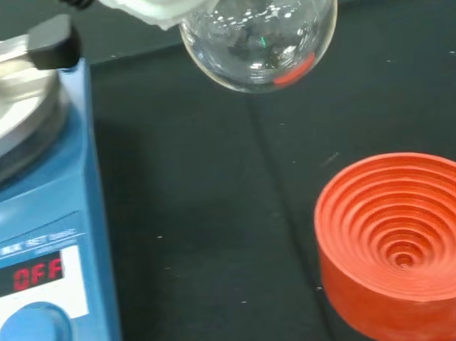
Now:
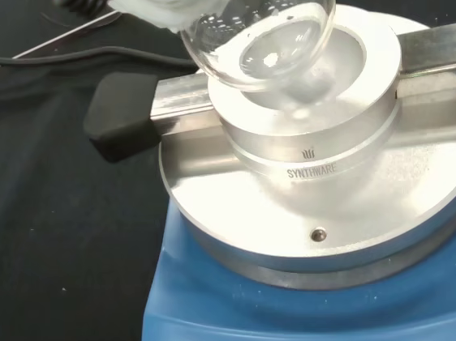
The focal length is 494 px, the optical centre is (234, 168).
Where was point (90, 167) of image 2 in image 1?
out of view
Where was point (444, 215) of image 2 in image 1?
[10, 140]
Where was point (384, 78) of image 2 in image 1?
out of view
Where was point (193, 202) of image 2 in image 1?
out of view
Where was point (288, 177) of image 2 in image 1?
out of view
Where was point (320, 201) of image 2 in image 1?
out of view
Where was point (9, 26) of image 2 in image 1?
out of view
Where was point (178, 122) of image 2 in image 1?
out of view
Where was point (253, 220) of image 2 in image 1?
out of view
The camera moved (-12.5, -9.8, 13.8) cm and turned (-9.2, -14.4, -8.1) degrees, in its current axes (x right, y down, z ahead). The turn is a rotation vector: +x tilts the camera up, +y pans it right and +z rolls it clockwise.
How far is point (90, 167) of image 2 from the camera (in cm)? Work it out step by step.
Same point in image 1: out of view, so can't triangulate
Depth by eye: about 37.7 cm
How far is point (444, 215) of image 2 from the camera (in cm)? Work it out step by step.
Same point in image 1: (10, 140)
Lens distortion: small
With the camera's turn undone = (10, 140) rotated by (9.2, 14.4, 8.1) degrees = (154, 42)
Disparity in x = 154 - 444 = -290 px
Pixels from centre = 154 - 234 = -80 px
Depth = (focal length * move right - pixels from centre * move ahead) / disparity = (494 * (-12.5) - (-80) * 13.8) / (-290) = (-6175 - (-1104)) / (-290) = -5071 / (-290) = 17.5 cm
